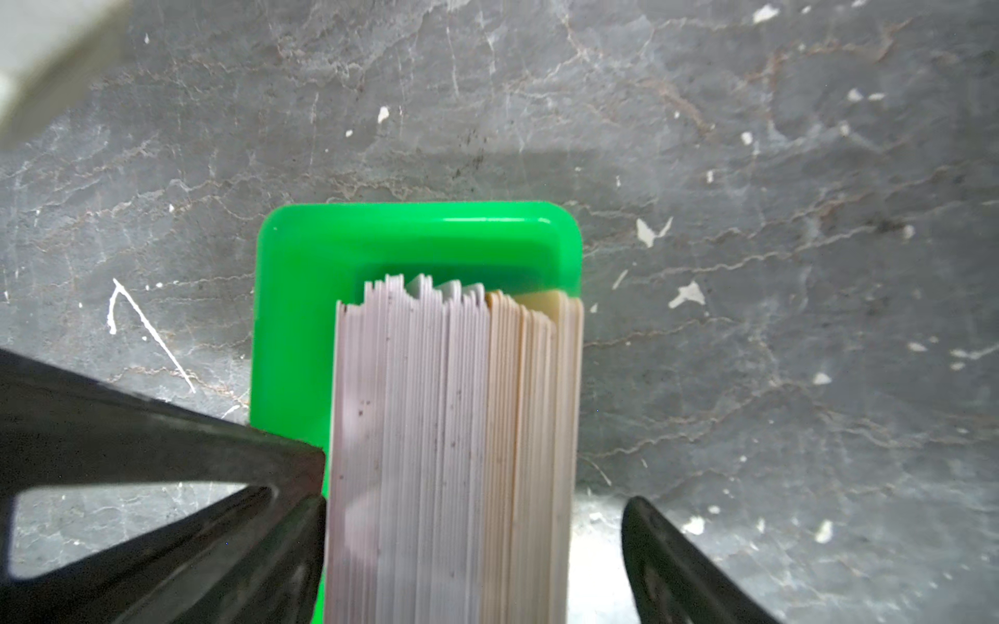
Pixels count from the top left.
Q: in the tool frame, how should the end effector translate to align with the green tray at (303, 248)?
Answer:
5.5 centimeters to the left / 5.4 centimeters up
Project the fingertip-to-green tray vector onto the approach axis: how long is it?
Answer:
About 4.8 centimeters
